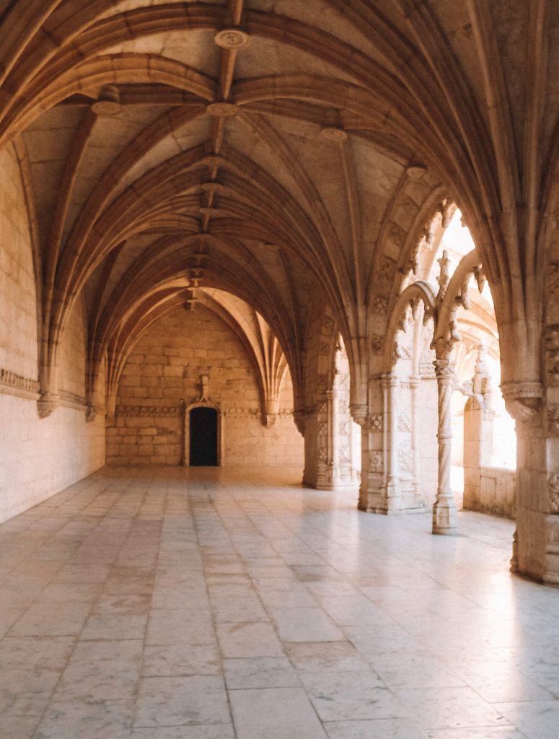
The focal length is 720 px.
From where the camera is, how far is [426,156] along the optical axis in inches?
271

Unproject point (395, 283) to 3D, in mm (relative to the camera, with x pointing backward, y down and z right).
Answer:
(-10062, -1192, 1620)

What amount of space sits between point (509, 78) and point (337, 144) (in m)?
3.66

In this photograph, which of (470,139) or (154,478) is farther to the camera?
(154,478)

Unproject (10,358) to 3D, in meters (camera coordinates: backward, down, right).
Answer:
(-8.90, -0.14, -3.32)

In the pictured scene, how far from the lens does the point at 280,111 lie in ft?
28.0

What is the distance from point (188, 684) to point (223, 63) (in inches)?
253

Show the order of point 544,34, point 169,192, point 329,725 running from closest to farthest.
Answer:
point 329,725, point 544,34, point 169,192

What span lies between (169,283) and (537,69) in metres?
15.0

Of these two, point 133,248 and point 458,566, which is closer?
point 458,566

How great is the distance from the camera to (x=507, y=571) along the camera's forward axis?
607cm

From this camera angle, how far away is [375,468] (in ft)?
33.8

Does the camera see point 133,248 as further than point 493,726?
Yes

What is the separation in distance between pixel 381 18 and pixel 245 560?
4.87m

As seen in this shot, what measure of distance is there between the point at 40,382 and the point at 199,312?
40.8ft

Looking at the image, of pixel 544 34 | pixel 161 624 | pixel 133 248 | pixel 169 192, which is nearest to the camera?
pixel 161 624

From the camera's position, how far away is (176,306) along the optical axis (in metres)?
22.4

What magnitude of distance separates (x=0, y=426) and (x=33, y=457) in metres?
2.03

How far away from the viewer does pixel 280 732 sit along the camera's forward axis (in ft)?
9.02

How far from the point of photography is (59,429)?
1255cm

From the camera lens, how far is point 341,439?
13.9m

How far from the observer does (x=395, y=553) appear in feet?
22.3

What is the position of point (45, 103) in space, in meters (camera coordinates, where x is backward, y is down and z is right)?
(-6.89, -2.54, -2.24)
